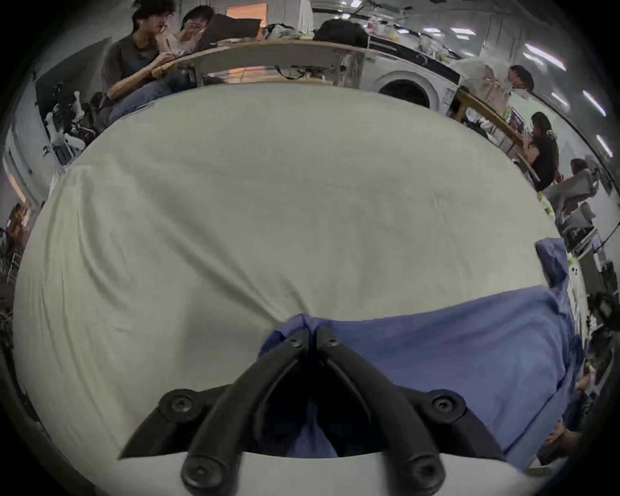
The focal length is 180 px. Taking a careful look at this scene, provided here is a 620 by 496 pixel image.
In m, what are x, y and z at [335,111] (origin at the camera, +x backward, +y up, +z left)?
(-0.276, 0.253, -0.047)

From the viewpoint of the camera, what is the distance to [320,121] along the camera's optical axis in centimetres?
23.7

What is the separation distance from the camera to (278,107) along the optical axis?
26.5cm

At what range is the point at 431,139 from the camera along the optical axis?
0.281 meters

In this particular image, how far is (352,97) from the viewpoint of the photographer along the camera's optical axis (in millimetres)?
375

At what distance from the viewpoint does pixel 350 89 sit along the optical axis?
0.455m

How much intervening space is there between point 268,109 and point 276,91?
179 millimetres

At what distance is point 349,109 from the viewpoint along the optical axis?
0.294 meters

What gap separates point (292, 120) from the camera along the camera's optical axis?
0.232m

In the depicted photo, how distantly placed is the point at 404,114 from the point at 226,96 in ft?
1.502

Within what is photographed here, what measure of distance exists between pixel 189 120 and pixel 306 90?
32.1 centimetres

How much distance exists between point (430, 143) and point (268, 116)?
29.3cm

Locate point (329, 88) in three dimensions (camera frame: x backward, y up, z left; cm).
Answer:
(-42.5, 49.6, -5.9)

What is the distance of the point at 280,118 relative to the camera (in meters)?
0.235

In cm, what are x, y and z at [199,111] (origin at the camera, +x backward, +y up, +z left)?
(-25.9, 27.8, 22.4)

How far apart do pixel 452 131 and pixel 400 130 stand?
0.332m

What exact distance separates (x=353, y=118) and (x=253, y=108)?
0.179 m

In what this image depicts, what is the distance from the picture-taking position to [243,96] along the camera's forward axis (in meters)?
0.314
